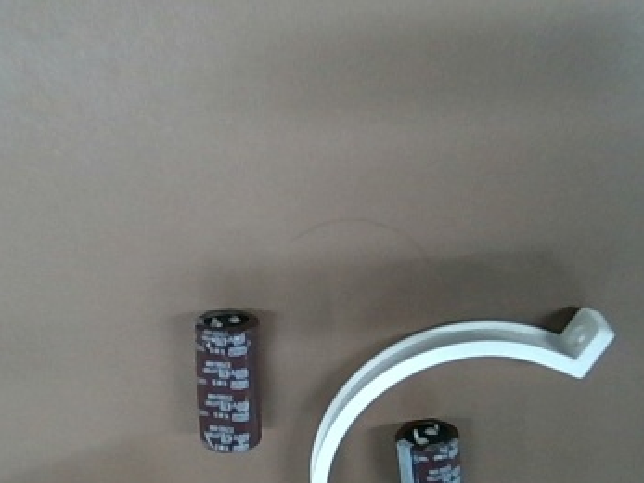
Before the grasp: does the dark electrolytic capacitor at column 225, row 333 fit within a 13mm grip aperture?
No.

